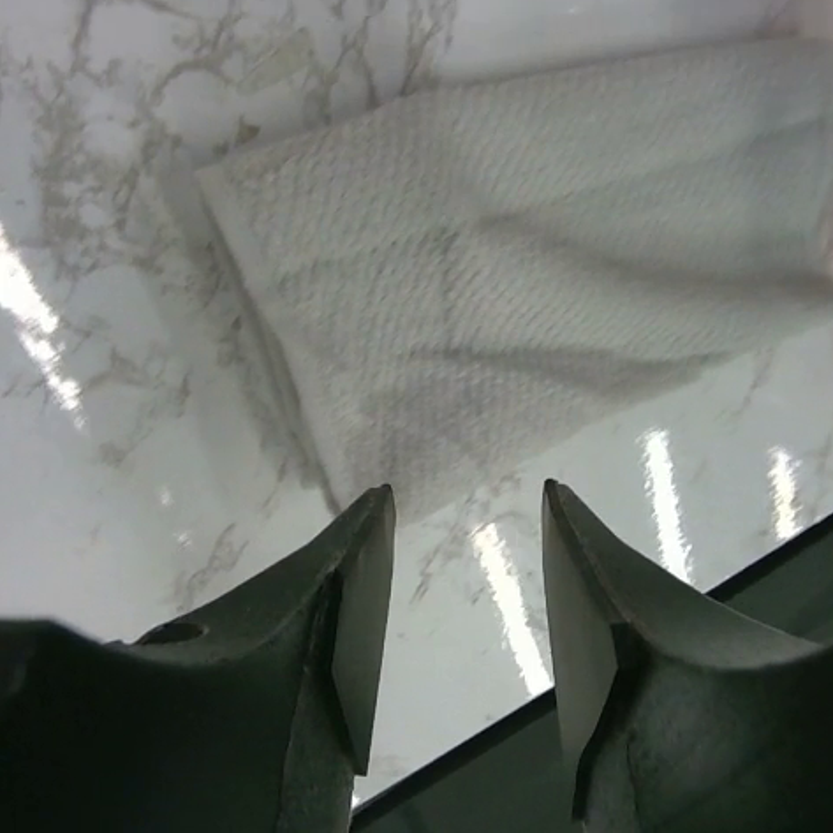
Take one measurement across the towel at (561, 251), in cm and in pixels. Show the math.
Real size: about 12.1 cm
Edge pixels: (505, 81), (615, 412)
Size in the image = sqrt((615 - 505)^2 + (412 - 81)^2) = 349 px
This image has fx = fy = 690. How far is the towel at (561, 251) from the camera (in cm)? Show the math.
Depth = focal length * real size / size in the image = 690 * 12.1 / 349 = 23.9 cm
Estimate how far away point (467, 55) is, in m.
0.22
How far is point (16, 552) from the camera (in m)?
0.22
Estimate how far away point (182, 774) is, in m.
0.05
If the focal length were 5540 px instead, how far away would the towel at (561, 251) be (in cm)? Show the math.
Depth = focal length * real size / size in the image = 5540 * 12.1 / 349 = 192.1 cm
